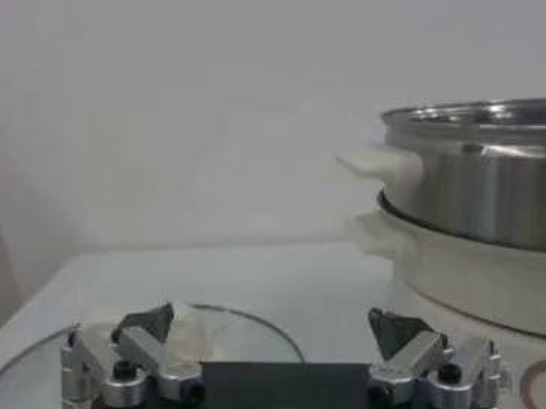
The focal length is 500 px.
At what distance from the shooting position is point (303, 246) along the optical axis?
73.8 centimetres

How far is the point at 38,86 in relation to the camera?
2.390ft

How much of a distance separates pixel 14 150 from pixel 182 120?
10.62 inches

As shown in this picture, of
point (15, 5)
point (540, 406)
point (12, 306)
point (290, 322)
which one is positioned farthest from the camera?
point (12, 306)

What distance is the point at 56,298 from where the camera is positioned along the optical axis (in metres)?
0.617

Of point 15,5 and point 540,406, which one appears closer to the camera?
point 540,406

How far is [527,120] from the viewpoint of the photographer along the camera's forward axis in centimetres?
49.8

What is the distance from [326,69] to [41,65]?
426 millimetres

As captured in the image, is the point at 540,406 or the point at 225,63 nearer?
the point at 540,406

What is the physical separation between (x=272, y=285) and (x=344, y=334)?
144 millimetres

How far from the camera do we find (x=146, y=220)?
77.1 cm

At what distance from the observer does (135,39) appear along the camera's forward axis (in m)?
0.714

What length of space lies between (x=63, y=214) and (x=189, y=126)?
248 mm

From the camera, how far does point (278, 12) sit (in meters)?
0.707

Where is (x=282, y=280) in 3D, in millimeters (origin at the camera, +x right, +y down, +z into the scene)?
(11, 96, 624)

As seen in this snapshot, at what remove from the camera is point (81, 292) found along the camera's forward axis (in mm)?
626

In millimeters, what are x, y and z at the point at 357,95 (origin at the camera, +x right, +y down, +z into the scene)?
(124, -162, 733)

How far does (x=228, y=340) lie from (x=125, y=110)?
408 millimetres

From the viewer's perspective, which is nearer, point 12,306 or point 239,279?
point 239,279

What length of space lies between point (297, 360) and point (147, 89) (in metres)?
0.466

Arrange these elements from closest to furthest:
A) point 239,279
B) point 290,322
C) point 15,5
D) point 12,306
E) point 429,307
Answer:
point 429,307, point 290,322, point 239,279, point 15,5, point 12,306

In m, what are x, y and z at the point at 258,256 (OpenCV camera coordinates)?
(-0.021, 0.074, 0.705)

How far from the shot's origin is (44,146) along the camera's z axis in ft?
2.455
